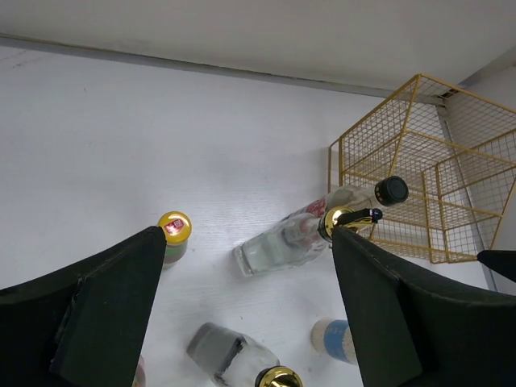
Where's the shaker lid at pixel (391, 191) relative to the claw, left or right? Use a full sentence. Relative to the gripper, the shaker lid at pixel (391, 191) is on the right.
Advance the TCP 30 cm along its approach direction: would it remain short of the shaker lid at pixel (391, 191)? True or false? False
